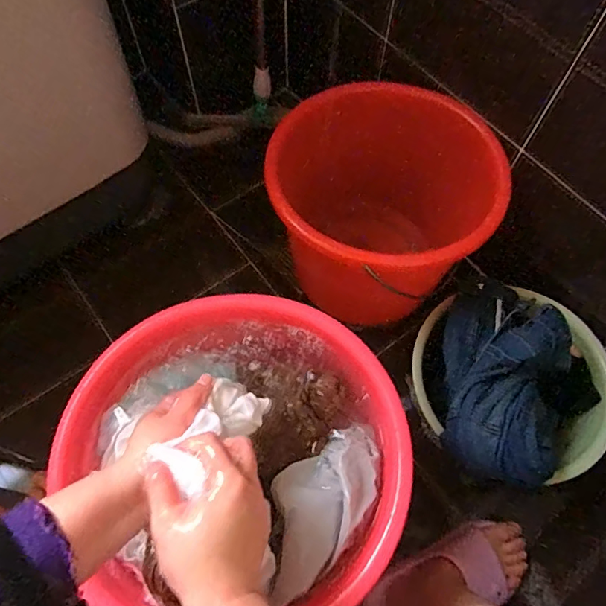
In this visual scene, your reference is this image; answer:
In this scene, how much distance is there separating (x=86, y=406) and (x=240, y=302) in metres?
0.21

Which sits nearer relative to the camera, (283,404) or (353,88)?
(283,404)

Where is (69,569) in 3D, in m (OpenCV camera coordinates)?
(-0.156, 0.178, 0.316)

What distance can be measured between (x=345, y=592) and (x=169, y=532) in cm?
21.4

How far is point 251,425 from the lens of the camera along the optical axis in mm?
451

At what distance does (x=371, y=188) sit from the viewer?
0.80 meters

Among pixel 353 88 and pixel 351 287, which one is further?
pixel 351 287

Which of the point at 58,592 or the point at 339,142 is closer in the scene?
the point at 58,592

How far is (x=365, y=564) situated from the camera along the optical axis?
1.498 ft

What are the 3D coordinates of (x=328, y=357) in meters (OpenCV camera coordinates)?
(0.031, 0.066, 0.571)

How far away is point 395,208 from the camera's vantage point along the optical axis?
2.601ft

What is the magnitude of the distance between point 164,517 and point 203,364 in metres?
0.26

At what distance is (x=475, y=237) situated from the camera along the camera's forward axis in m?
0.64

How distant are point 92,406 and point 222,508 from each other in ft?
0.86

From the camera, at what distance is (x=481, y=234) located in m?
0.64

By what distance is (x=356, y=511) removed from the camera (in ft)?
1.57

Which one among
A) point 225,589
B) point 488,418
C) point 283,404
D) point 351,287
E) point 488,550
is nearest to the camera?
point 225,589

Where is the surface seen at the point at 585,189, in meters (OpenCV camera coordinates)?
(0.466, -0.187, 0.781)

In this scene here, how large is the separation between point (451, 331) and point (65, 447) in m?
0.54

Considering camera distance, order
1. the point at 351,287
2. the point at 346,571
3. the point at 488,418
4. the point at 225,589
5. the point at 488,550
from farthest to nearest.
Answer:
the point at 351,287, the point at 488,550, the point at 488,418, the point at 346,571, the point at 225,589

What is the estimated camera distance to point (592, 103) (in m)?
0.75

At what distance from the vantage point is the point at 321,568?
0.46m

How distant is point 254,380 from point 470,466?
310 millimetres
